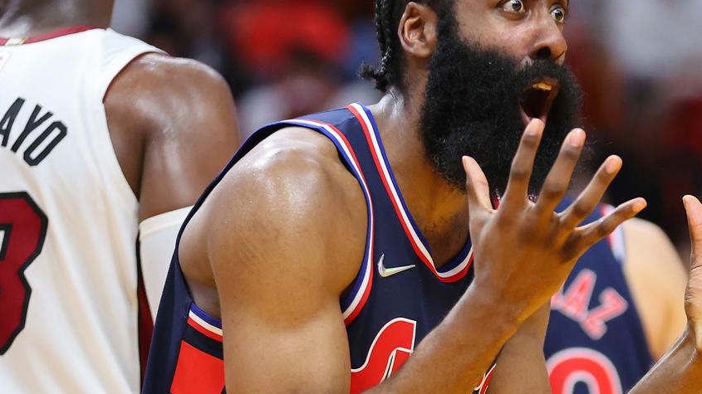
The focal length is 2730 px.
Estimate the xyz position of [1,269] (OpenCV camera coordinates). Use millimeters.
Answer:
(-822, 170, 6446)

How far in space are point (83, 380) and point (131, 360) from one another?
18 centimetres

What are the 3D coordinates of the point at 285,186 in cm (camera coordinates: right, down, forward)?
(-13, -2, 533)

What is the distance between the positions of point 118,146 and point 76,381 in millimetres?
578

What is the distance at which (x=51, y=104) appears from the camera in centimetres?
659

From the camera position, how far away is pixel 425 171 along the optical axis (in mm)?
6150

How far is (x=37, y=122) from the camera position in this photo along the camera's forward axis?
655 centimetres

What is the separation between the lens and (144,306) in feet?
21.6

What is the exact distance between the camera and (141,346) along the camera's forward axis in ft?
21.8

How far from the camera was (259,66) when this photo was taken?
1685cm

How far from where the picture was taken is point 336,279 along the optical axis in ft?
17.7

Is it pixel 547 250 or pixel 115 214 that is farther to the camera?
pixel 115 214

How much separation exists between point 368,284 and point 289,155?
1.05 feet

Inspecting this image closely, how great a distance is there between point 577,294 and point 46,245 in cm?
251

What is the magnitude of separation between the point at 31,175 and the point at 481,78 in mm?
1183

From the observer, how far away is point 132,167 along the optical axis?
655cm

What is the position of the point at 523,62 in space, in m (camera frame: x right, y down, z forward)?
(0.37, -0.29, 5.90)

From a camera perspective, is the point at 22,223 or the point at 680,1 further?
the point at 680,1

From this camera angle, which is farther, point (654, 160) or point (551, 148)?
point (654, 160)

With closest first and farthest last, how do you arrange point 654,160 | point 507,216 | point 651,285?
point 507,216
point 651,285
point 654,160

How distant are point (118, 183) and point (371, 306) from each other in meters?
1.07

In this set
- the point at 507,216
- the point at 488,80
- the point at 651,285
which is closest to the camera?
the point at 507,216

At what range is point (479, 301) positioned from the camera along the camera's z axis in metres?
4.86
